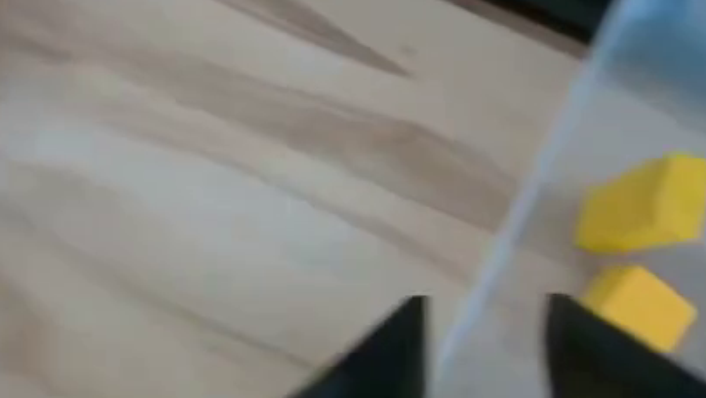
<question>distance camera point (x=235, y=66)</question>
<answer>around 253mm</answer>
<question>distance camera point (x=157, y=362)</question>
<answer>around 235mm</answer>
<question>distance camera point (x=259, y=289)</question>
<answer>around 237mm</answer>
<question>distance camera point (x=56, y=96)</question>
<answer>around 255mm</answer>
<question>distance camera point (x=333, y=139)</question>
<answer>around 245mm</answer>
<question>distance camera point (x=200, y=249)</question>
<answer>around 241mm</answer>
